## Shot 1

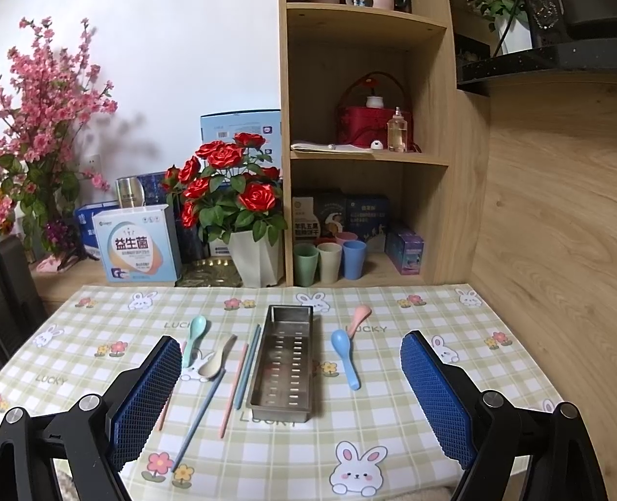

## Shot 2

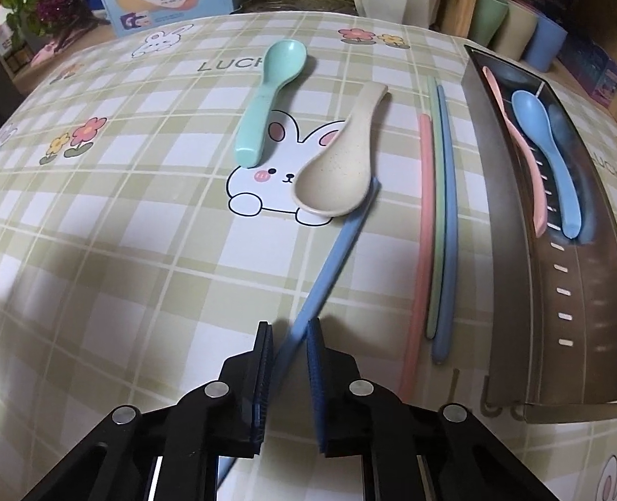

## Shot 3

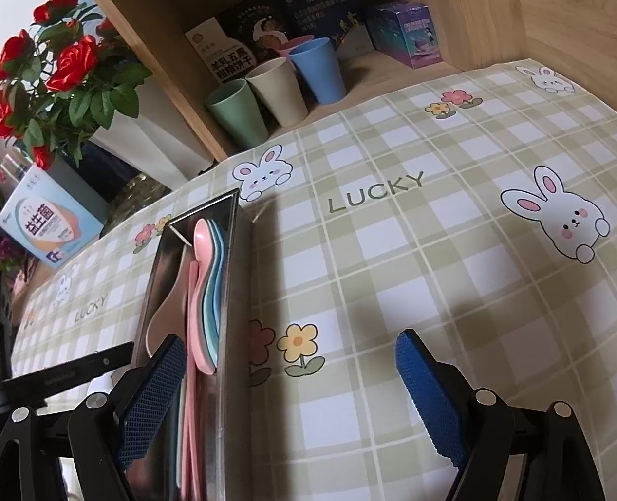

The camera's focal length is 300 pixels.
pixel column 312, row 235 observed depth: 0.262 m
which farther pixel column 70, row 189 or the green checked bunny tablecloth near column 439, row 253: pixel column 70, row 189
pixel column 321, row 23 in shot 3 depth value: 0.501 m
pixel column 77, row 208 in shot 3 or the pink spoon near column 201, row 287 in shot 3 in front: the pink spoon near column 201, row 287 in shot 3
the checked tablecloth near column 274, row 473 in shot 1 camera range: 0.322 m
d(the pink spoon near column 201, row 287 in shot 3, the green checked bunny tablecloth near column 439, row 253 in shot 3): 0.190 m
